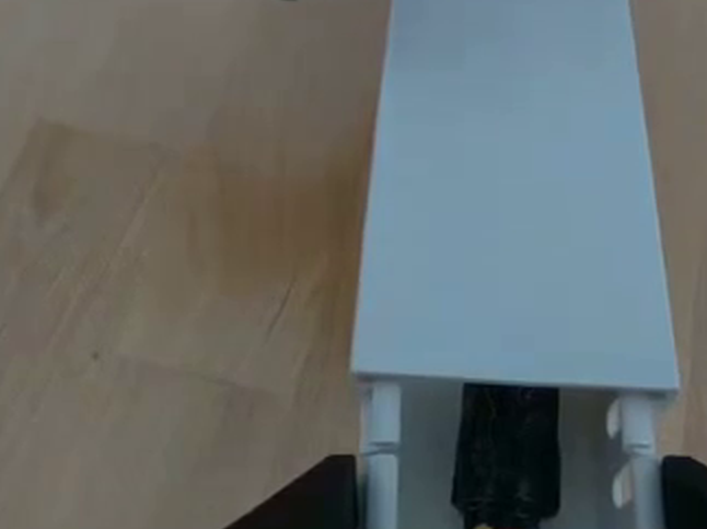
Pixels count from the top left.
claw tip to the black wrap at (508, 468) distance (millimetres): 17
